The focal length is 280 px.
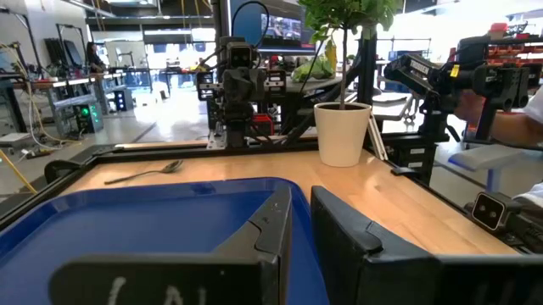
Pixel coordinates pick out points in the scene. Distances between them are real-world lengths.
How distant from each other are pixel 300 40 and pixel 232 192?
3.497 ft

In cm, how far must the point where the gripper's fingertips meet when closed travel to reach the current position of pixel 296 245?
28.3

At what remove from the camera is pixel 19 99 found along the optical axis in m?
3.910

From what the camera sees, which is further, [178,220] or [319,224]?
[178,220]

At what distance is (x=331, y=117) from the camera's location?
1.983ft

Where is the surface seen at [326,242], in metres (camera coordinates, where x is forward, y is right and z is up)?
(0.081, 0.016, -0.026)

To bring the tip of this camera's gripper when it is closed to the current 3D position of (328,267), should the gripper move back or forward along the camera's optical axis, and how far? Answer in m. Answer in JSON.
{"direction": "back", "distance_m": 0.028}

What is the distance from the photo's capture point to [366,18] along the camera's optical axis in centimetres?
57.2

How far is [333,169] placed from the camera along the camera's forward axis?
639mm

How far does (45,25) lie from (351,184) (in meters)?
6.041

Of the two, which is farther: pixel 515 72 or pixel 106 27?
pixel 106 27

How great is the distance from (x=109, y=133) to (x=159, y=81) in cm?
169.2

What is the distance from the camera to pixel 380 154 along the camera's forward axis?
708 millimetres

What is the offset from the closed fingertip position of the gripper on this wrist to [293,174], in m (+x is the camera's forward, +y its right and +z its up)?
(0.506, 0.035, -0.022)

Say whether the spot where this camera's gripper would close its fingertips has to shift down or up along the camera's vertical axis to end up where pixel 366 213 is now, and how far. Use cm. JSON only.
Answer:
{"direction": "down", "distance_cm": 7.6}

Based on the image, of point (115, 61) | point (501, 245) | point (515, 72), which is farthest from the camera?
point (115, 61)

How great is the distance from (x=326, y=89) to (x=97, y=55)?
17.683 ft

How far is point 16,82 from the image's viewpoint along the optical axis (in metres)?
3.668

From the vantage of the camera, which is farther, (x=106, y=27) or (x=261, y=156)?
(x=106, y=27)

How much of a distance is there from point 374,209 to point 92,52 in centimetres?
601.0

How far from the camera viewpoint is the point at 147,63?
17.259ft

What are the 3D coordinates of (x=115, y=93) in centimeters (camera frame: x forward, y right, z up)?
(536.5, -310.9, 122.2)

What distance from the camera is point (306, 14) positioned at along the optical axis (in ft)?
1.947

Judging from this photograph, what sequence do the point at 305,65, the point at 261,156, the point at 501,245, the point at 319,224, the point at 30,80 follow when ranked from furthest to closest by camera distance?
the point at 30,80 > the point at 305,65 > the point at 261,156 > the point at 501,245 > the point at 319,224

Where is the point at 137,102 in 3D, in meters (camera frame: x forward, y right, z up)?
(5.583, -2.778, 1.095)

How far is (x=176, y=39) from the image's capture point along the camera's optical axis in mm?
5266

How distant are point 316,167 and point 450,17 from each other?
211.65 inches
